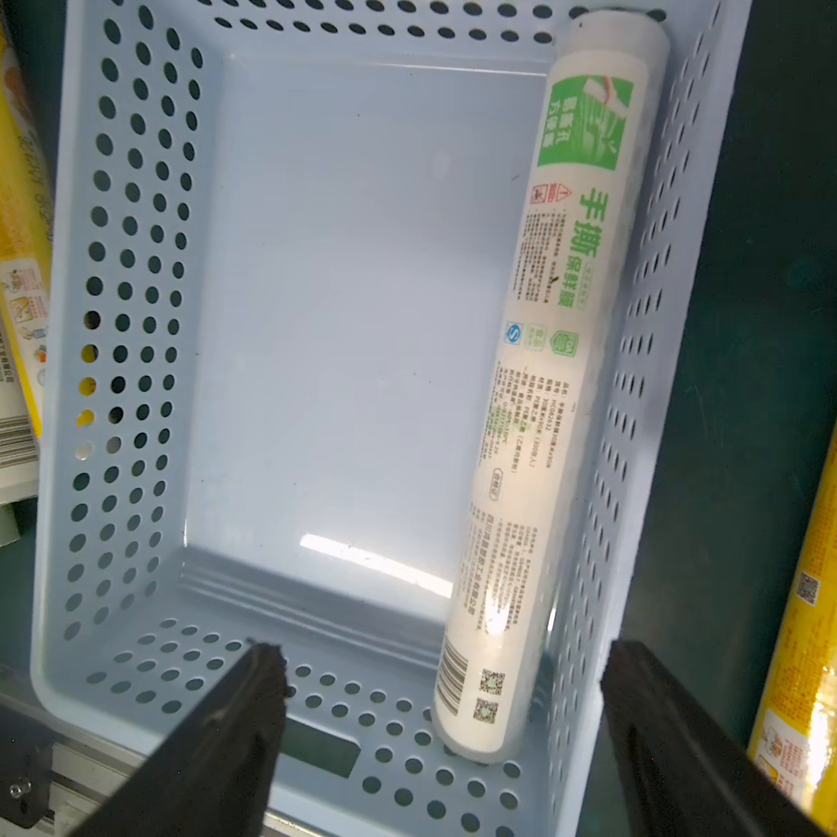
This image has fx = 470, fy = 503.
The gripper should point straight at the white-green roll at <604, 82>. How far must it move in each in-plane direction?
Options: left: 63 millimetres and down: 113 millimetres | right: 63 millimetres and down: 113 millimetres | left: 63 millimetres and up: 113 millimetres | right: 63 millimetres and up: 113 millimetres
right: 63 millimetres and up: 113 millimetres
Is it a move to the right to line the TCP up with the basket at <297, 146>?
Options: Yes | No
No
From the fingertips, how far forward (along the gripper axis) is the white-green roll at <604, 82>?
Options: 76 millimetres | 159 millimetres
159 millimetres
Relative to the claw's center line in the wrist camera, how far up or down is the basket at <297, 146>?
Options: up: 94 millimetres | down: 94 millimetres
up: 94 millimetres
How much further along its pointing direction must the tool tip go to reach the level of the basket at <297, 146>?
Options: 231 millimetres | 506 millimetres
231 millimetres
